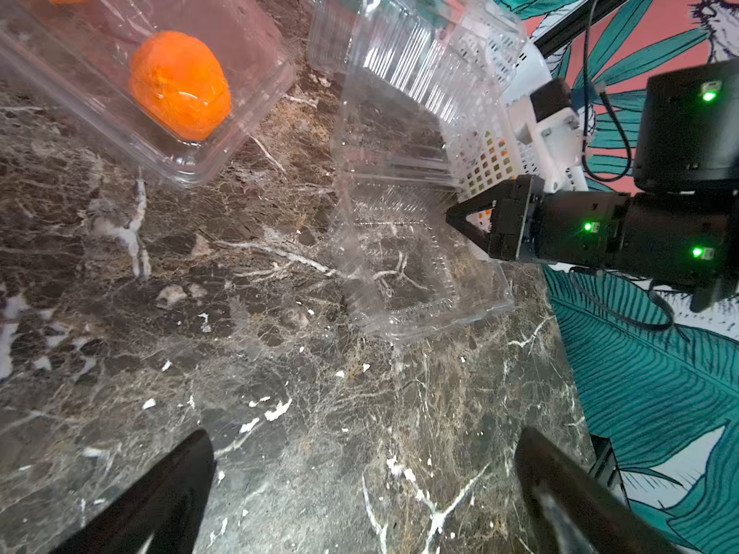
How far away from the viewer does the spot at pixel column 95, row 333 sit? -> 6.5 inches
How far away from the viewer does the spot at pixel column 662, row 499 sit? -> 22.1 inches
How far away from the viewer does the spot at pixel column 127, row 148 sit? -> 7.6 inches
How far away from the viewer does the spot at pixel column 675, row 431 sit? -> 21.3 inches
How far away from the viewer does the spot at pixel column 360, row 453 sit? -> 10.1 inches
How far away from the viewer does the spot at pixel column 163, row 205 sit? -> 7.9 inches
